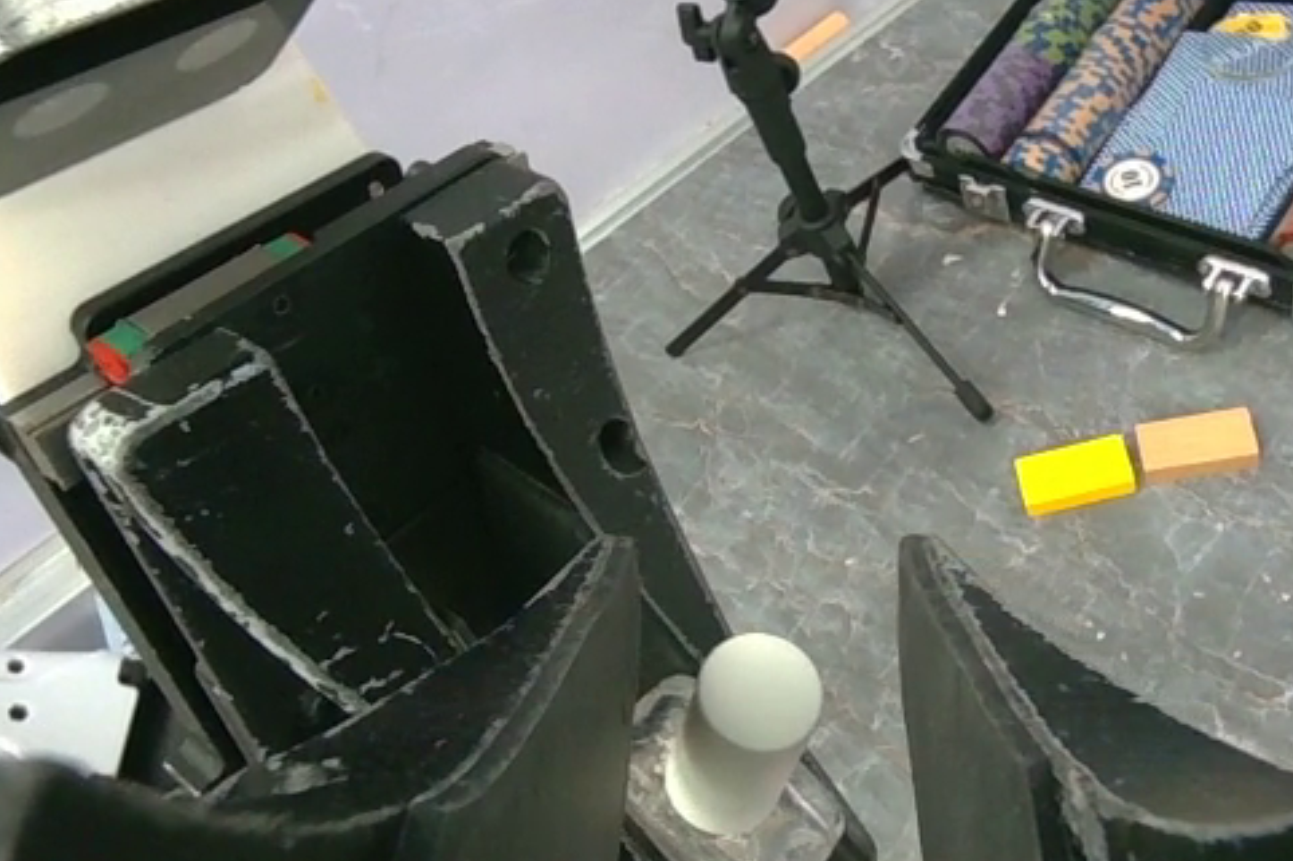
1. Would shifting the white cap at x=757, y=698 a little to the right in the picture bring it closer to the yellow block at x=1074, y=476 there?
yes
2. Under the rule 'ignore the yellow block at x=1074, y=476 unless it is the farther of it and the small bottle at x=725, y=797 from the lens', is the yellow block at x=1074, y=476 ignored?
no
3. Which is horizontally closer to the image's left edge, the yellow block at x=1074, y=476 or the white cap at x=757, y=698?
the white cap
